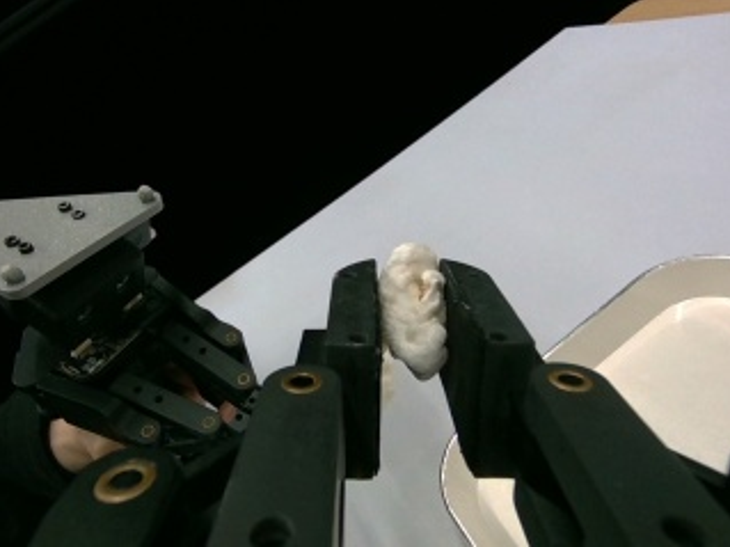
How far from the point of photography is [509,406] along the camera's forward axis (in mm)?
77

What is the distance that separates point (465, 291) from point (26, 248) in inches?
6.32

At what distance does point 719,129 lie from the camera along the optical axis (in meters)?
0.28

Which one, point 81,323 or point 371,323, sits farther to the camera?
point 81,323

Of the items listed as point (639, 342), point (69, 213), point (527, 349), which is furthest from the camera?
point (639, 342)

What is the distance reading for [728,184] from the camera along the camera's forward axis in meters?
0.25

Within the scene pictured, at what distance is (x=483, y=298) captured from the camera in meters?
0.09

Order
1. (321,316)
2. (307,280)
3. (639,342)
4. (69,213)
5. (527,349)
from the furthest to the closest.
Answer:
(307,280)
(321,316)
(639,342)
(69,213)
(527,349)

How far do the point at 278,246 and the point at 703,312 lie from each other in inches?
15.08

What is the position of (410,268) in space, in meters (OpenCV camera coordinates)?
(0.010, -0.001, 0.104)

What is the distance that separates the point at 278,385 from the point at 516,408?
36mm

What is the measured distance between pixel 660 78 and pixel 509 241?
0.18m

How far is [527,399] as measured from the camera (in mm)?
70

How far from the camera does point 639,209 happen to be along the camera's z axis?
0.27 m

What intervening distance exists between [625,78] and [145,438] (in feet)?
1.35

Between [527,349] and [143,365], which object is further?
[143,365]

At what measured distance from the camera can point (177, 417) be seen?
7.73 inches

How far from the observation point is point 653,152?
0.30 metres

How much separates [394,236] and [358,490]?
0.691 ft

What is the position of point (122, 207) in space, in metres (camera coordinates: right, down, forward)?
(-0.094, -0.026, 0.193)

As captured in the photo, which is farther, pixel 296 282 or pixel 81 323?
pixel 296 282

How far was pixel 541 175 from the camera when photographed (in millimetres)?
349

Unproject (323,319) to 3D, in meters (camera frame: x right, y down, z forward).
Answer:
(-0.029, 0.033, 0.358)
